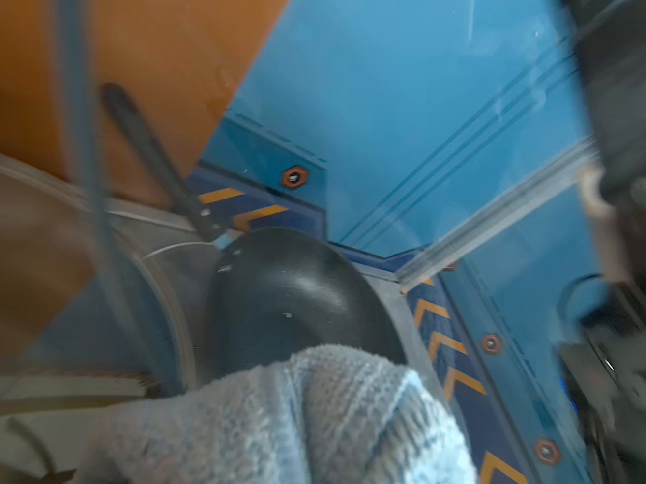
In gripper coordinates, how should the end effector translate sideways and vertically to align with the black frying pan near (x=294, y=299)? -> 1.6 in left; 7.1 in down.
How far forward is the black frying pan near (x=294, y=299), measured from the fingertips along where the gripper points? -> 14.3 in.
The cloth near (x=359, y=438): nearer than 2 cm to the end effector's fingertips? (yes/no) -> No.
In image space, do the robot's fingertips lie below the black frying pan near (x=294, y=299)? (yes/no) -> Yes.
